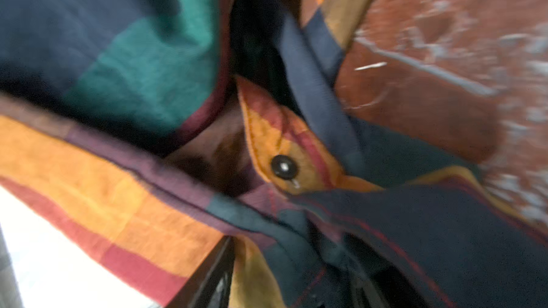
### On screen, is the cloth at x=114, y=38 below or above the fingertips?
above

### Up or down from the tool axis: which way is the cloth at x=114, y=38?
up

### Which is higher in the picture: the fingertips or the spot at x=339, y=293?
the fingertips

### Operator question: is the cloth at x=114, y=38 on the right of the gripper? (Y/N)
N

